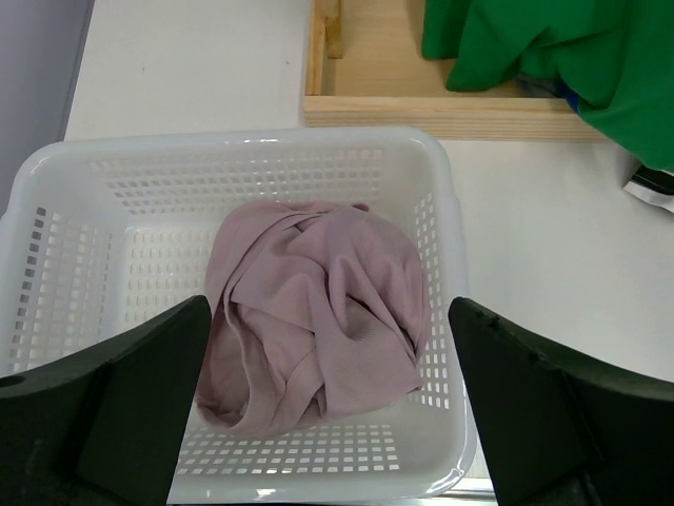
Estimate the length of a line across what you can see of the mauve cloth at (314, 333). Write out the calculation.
Actual size ≈ 19.3 cm
Endpoints: (308, 425), (323, 203)
Size in the image = √((323 - 308)² + (425 - 203)²) = 223 px
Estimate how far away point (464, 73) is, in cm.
41.7
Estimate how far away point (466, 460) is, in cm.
25.9
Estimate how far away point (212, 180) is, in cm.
36.1
